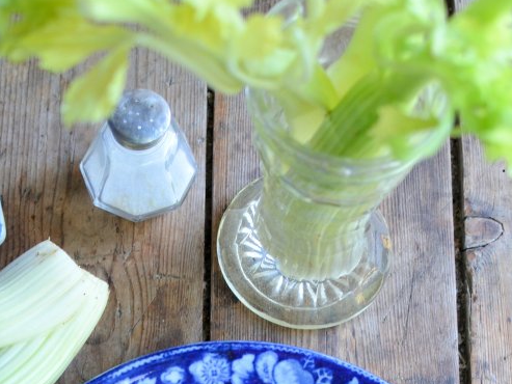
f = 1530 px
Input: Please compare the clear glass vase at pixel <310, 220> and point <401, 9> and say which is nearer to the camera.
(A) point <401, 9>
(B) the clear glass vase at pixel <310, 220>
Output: (A) point <401, 9>
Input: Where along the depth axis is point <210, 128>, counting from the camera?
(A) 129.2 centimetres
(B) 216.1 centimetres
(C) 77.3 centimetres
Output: (C) 77.3 centimetres
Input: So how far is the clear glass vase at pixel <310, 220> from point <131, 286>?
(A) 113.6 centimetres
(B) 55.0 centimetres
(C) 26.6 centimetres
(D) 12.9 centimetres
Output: (D) 12.9 centimetres
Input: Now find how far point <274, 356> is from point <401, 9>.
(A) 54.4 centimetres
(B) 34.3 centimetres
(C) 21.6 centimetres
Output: (C) 21.6 centimetres
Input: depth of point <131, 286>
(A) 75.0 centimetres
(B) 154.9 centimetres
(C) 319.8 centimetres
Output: (A) 75.0 centimetres
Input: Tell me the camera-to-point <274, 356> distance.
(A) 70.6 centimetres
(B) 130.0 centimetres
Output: (A) 70.6 centimetres
